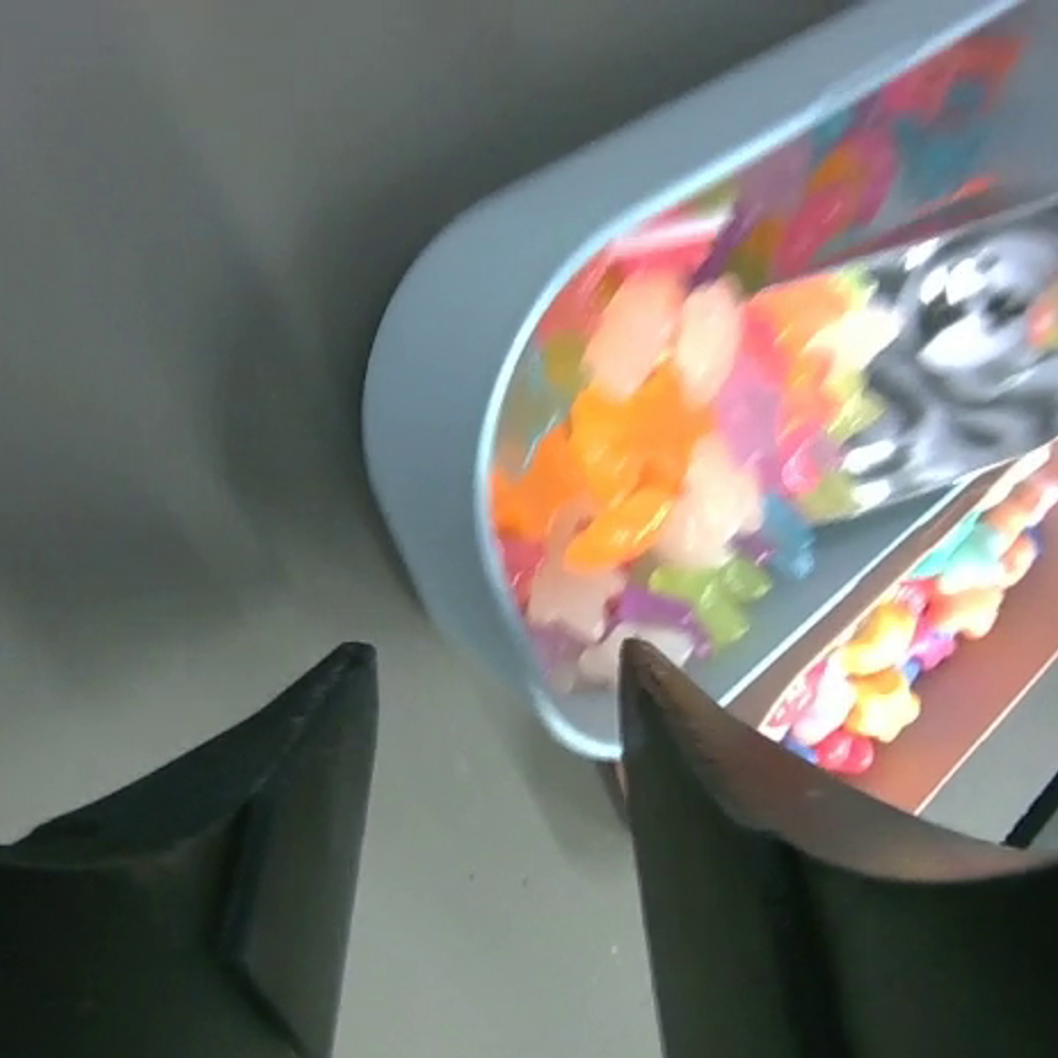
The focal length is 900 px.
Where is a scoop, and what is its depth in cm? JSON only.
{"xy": [1022, 302], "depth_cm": 18.8}
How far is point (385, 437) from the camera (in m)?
0.146
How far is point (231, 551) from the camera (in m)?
0.151
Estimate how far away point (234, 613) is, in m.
0.155
